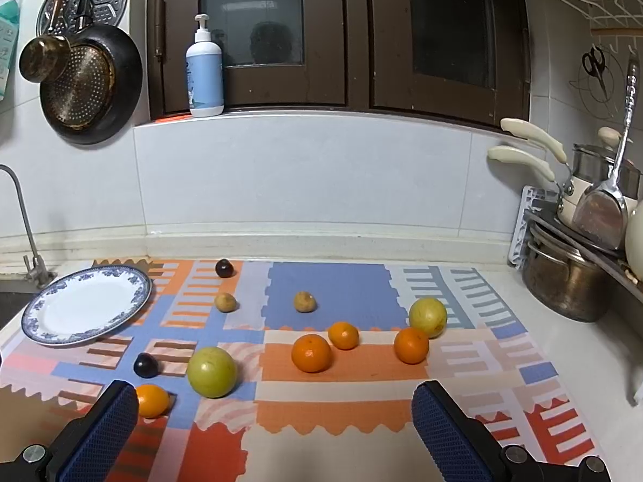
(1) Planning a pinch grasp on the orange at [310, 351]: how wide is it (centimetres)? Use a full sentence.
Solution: The breadth of the orange at [310, 351] is about 4.0 centimetres.
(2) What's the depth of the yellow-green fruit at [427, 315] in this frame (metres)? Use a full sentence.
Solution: Measured from the camera, the yellow-green fruit at [427, 315] is 0.356 metres away.
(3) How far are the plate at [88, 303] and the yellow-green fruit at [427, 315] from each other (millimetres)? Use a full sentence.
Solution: The 3D distance between the plate at [88, 303] and the yellow-green fruit at [427, 315] comes to 471 millimetres.
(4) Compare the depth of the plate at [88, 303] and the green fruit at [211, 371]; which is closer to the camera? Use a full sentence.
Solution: Depth-wise, of the plate at [88, 303] and the green fruit at [211, 371], the nearer is the green fruit.
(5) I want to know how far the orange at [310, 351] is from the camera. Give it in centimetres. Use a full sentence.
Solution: Measured from the camera, the orange at [310, 351] is 32.4 centimetres away.
